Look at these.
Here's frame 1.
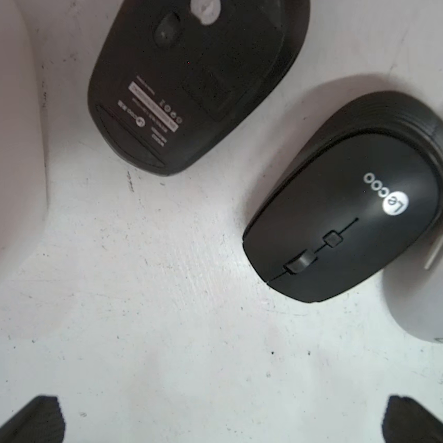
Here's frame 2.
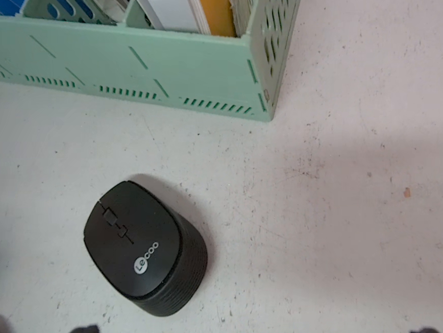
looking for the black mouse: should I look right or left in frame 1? Right.
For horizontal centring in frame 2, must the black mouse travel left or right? Right.
